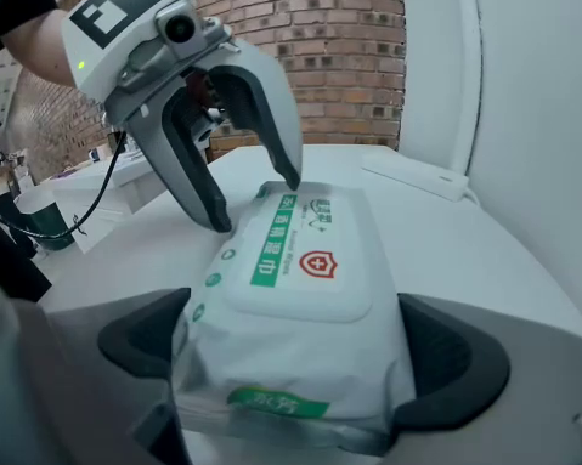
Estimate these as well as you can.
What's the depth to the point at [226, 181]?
The camera is 361 millimetres from the point at [226, 181].
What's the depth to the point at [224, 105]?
The camera is 121 millimetres from the point at [224, 105].
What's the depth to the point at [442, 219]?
The camera is 221 millimetres from the point at [442, 219].
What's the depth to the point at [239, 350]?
The camera is 70 millimetres from the point at [239, 350].
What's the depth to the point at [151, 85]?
The camera is 75 millimetres from the point at [151, 85].
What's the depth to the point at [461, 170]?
The camera is 284 millimetres from the point at [461, 170].
